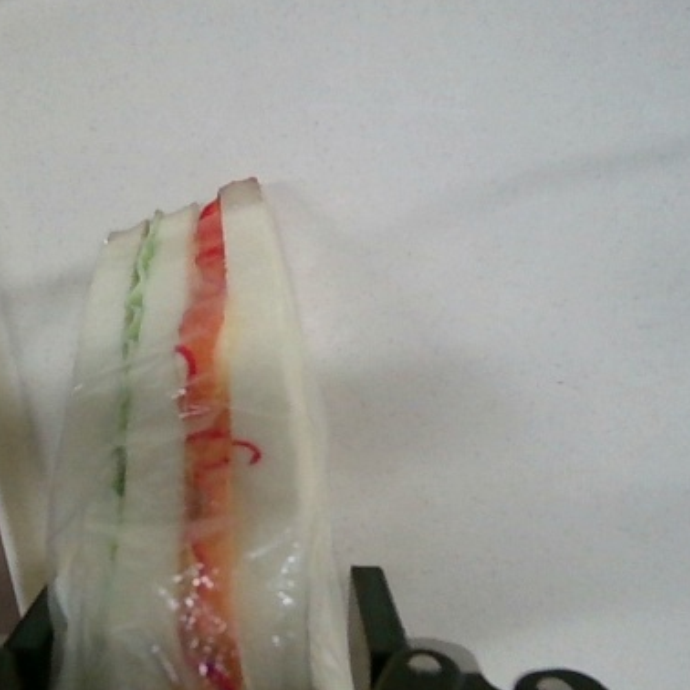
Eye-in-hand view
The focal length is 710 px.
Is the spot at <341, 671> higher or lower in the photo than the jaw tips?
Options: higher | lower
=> lower
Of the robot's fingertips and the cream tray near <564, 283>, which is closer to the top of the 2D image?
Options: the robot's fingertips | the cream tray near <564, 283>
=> the cream tray near <564, 283>
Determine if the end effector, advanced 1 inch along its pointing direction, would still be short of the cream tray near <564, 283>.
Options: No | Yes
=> Yes
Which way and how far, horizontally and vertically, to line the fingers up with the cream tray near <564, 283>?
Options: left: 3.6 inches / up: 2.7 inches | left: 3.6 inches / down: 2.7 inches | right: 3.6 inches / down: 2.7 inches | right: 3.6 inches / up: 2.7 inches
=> right: 3.6 inches / up: 2.7 inches
